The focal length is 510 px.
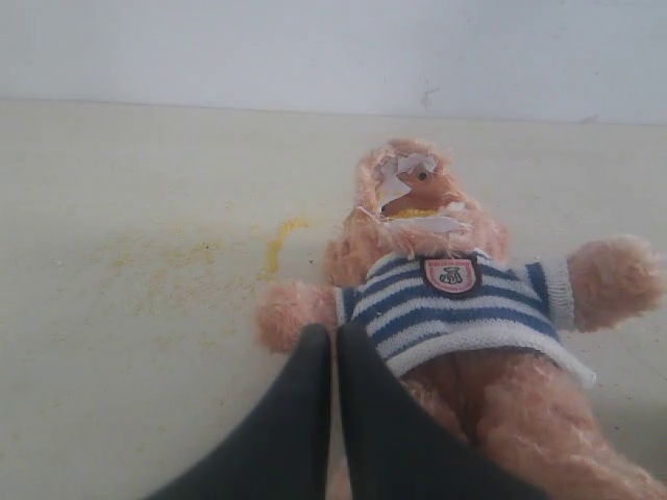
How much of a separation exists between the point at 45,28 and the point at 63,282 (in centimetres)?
36.5

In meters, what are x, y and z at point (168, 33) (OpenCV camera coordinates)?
(-0.186, -0.220, 0.590)

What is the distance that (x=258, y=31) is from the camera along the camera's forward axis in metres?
0.584

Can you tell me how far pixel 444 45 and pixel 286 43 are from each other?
18.1 centimetres

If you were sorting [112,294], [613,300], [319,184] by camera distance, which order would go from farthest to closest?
[319,184] > [112,294] > [613,300]

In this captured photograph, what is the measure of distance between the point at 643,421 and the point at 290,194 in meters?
0.329

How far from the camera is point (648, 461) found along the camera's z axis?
0.290 meters

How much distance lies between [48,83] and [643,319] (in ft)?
2.208

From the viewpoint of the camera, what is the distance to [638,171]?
56.9 centimetres

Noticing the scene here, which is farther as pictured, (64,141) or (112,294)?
(64,141)

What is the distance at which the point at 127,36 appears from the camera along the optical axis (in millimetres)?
593

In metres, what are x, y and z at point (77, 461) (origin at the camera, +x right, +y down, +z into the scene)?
(-0.132, 0.123, 0.270)

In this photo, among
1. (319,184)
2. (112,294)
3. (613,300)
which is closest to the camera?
(613,300)

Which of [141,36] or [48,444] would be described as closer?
[48,444]

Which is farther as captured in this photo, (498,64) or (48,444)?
(498,64)

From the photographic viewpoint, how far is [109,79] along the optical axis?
627 millimetres

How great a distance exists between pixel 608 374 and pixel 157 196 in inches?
15.37

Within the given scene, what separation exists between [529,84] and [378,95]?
17.9 centimetres

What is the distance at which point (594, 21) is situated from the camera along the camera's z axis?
1.848 ft

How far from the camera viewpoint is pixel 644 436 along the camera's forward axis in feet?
0.996

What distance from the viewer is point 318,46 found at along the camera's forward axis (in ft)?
1.944

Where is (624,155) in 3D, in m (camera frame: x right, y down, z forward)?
(0.336, -0.082, 0.595)

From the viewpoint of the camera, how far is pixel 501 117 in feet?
2.121
